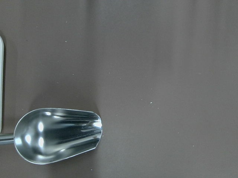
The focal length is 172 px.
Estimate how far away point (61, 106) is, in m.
0.337
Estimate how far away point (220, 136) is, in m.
0.343
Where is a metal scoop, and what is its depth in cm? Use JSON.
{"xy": [56, 135], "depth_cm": 31.2}
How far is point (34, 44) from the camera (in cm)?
33.0
